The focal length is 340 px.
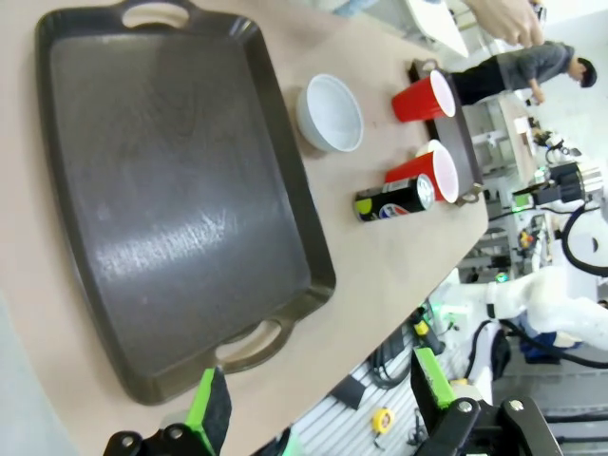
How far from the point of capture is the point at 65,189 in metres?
0.244

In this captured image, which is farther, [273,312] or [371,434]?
[371,434]

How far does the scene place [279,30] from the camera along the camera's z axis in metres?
0.459

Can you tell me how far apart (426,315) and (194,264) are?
728 millimetres

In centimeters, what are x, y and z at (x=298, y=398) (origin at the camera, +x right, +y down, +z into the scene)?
(-0.6, 20.7, 39.9)

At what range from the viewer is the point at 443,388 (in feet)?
0.306

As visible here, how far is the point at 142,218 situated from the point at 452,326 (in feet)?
3.202

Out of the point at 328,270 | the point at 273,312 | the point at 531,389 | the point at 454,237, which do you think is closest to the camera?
the point at 273,312

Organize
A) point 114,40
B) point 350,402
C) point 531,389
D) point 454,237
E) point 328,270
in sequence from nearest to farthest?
point 114,40
point 328,270
point 350,402
point 454,237
point 531,389

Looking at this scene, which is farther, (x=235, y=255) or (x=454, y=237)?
(x=454, y=237)

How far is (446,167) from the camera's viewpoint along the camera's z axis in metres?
0.556

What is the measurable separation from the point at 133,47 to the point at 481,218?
1.042 meters

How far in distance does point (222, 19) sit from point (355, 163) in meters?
0.301

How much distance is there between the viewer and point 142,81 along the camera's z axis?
12.00 inches

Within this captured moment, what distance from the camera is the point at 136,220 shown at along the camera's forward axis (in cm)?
29.0

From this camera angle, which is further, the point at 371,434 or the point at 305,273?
the point at 371,434

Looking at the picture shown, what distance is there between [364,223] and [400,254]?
116 mm

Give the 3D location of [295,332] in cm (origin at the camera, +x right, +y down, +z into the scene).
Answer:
(-1.0, 12.1, 41.1)

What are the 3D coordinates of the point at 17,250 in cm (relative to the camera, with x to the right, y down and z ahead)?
(-23.2, 1.4, 21.0)

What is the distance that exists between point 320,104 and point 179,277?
324 mm

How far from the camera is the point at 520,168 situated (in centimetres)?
182.4

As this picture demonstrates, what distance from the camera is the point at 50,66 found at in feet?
0.768

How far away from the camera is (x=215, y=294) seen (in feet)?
1.118
